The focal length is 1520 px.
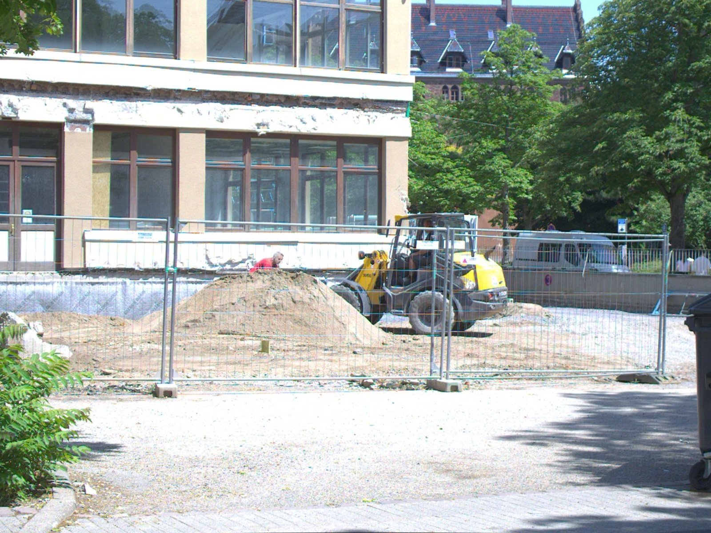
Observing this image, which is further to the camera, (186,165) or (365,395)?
(186,165)

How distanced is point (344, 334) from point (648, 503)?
17.9 metres

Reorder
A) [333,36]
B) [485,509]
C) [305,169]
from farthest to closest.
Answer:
1. [333,36]
2. [305,169]
3. [485,509]

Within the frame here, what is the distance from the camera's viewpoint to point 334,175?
147 ft

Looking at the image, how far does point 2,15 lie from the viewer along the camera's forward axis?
860cm

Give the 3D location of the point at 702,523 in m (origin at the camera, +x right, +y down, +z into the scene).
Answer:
(2.12, 1.56, 9.31)

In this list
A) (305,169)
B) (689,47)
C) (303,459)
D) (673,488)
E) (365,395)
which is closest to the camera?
(673,488)

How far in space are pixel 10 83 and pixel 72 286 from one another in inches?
195

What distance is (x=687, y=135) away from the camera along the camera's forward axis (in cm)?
4719

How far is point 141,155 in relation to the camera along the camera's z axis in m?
42.1

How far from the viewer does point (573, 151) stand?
50049mm

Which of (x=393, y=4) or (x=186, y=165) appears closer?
(x=186, y=165)

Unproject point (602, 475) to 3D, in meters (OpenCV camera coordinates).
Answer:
(1.84, 1.55, 11.34)

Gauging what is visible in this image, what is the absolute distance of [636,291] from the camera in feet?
153

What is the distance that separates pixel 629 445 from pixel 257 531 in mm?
5498

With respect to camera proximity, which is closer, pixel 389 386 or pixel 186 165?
pixel 389 386

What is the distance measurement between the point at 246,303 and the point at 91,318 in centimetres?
405

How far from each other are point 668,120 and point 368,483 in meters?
40.0

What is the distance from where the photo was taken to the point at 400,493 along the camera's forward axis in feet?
34.5

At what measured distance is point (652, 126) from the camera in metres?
48.6

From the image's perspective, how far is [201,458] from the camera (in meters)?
12.0

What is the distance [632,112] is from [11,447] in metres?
43.7

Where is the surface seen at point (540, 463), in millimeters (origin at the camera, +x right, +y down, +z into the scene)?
(1468, 1550, 12078)
